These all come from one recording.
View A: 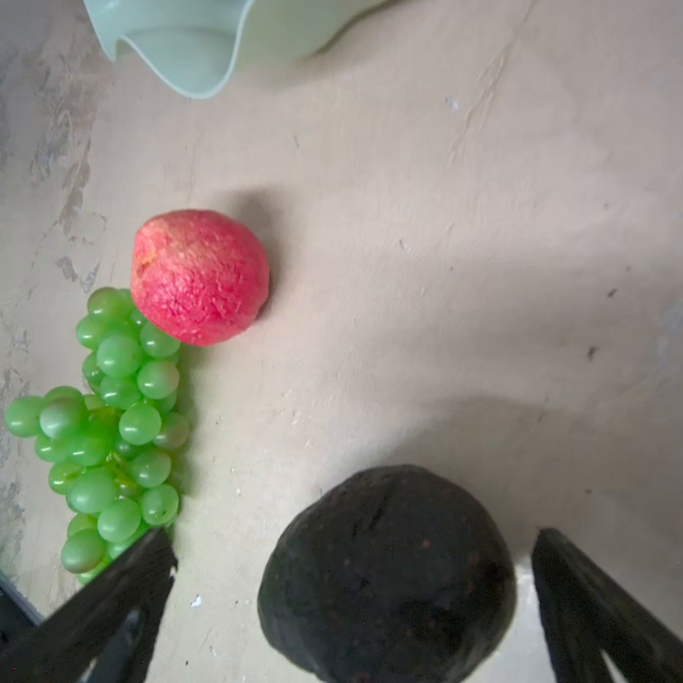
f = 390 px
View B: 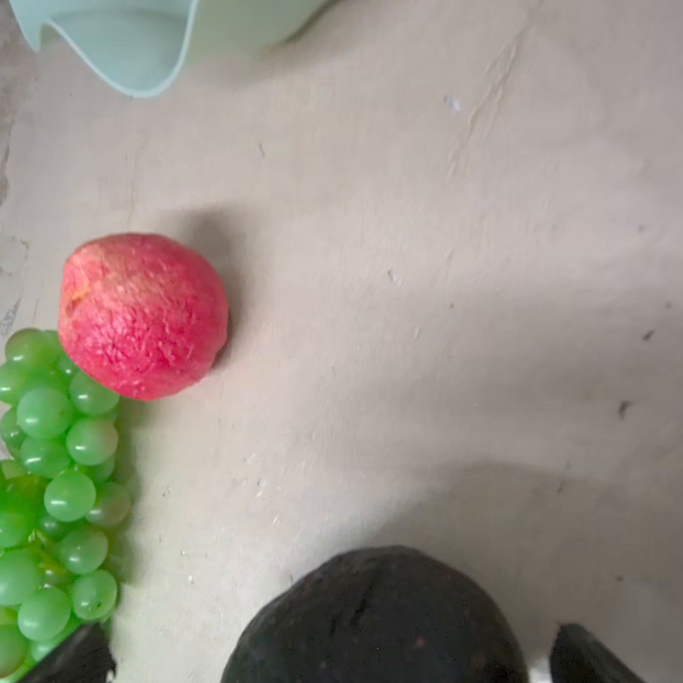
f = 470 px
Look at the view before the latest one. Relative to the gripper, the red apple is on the left.
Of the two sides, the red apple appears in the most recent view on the left.
